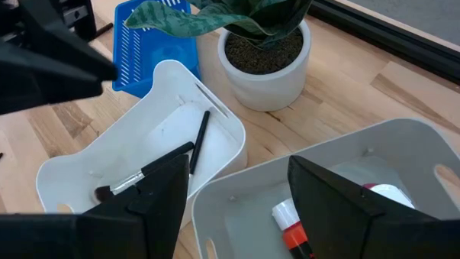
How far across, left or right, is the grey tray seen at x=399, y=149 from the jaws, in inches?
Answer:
right: 6.0 inches
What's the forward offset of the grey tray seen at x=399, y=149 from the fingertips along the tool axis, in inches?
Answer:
3.9 inches
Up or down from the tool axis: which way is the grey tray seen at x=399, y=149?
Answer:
down
